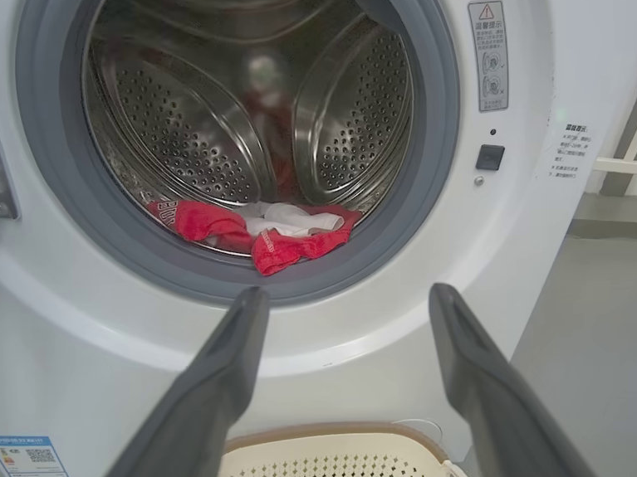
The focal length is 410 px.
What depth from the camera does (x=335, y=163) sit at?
0.652 meters

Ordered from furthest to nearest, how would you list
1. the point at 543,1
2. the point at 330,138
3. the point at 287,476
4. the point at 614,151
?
the point at 614,151 → the point at 330,138 → the point at 287,476 → the point at 543,1

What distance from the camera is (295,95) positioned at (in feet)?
1.969

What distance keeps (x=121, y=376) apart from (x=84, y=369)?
0.111 feet

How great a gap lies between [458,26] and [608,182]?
143.1 centimetres

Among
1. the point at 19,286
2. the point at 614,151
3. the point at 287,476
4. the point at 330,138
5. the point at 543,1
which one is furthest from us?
the point at 614,151

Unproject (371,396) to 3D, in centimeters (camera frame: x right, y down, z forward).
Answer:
(6.1, 18.1, 46.2)

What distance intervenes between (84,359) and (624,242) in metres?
1.460

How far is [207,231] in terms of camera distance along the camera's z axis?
430 mm

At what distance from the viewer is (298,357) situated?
1.424ft

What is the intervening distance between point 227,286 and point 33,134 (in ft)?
0.638

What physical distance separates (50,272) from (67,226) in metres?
0.050

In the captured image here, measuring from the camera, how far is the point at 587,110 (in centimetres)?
31.2

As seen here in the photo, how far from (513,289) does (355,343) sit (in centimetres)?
17.1

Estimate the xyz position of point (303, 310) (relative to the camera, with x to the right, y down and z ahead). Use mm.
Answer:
(-15, 73, 411)

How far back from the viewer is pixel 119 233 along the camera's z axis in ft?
1.155

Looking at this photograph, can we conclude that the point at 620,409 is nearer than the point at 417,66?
No

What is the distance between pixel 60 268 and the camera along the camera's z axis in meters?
0.359

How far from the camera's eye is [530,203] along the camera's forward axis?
1.142ft

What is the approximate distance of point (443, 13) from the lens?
0.930 feet

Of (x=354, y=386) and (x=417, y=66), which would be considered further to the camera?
(x=354, y=386)

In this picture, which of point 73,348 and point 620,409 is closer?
point 73,348

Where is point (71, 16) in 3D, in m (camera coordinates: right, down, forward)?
(-0.162, -0.146, 0.266)
